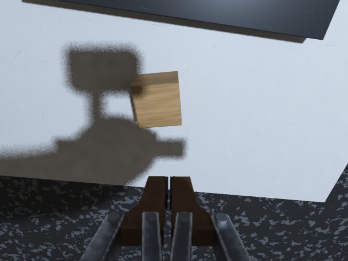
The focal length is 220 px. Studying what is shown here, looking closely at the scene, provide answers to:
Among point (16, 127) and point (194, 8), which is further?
point (16, 127)

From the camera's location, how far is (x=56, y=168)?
0.285 metres

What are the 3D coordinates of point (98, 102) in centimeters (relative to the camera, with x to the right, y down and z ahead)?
(-8.2, -3.0, 24.2)

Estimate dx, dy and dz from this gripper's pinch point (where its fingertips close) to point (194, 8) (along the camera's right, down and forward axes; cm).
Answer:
(1.9, -12.4, 5.5)

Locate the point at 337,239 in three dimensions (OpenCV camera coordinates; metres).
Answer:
(0.256, 0.171, 0.351)

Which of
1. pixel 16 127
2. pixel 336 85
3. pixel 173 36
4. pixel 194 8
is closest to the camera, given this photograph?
pixel 194 8

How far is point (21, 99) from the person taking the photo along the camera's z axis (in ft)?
0.790

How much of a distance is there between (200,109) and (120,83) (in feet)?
0.292

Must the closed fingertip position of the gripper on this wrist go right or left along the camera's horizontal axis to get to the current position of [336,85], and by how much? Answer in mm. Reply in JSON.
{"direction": "right", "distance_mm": 171}

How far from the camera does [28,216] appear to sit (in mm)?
330

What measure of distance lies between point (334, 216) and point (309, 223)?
0.034 metres

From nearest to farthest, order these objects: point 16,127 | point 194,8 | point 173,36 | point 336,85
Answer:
point 194,8, point 173,36, point 336,85, point 16,127

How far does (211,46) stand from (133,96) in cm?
9.0

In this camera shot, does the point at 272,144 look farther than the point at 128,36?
Yes

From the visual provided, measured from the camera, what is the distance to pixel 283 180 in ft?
0.962

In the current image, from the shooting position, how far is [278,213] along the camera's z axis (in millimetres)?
324

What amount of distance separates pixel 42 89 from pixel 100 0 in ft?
0.384

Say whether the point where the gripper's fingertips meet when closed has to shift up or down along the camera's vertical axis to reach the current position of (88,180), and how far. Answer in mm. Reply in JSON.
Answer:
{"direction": "down", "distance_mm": 37}

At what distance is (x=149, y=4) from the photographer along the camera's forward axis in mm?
175

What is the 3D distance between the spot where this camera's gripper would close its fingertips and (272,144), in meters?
0.189

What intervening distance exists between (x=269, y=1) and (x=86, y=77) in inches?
7.04

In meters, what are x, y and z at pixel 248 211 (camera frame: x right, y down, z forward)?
(0.106, 0.116, 0.322)

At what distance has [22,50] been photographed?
0.217m

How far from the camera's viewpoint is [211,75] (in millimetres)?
227

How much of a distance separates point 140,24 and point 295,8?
0.129 metres

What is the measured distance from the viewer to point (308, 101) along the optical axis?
0.788ft
